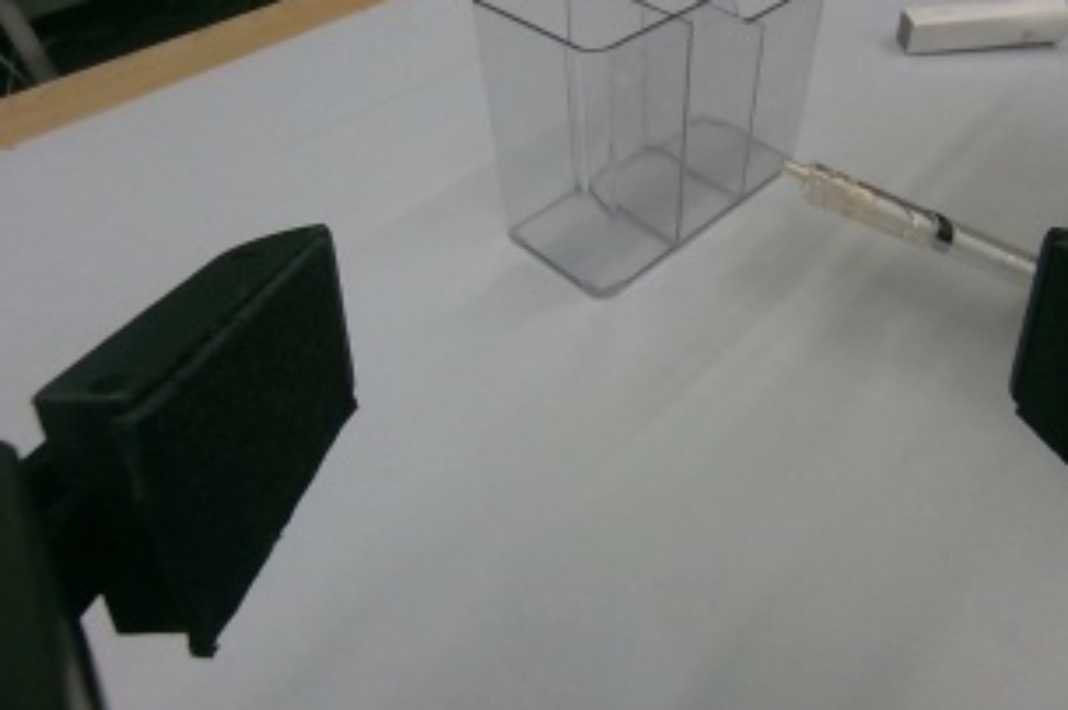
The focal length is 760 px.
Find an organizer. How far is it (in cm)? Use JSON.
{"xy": [649, 36], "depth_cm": 23.1}
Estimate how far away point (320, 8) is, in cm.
51.1
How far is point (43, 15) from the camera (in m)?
1.486
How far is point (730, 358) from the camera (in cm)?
27.0
